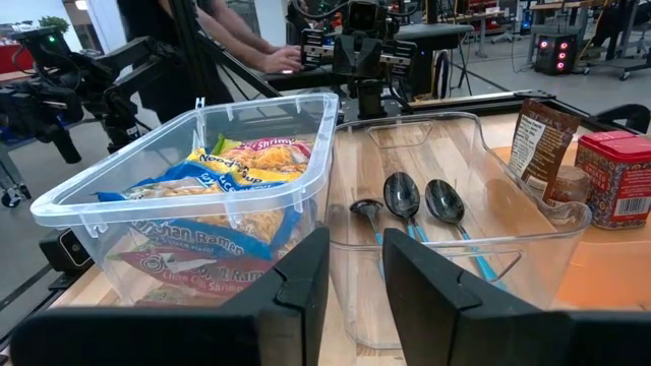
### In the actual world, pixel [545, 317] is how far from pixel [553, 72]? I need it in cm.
approx. 484.7cm

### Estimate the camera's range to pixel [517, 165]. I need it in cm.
approx. 35.9cm

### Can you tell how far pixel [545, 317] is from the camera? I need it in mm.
approx. 38mm

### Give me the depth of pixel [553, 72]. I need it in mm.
approx. 3861mm

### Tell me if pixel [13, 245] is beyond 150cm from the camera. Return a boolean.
true

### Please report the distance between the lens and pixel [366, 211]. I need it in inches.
approx. 16.1in

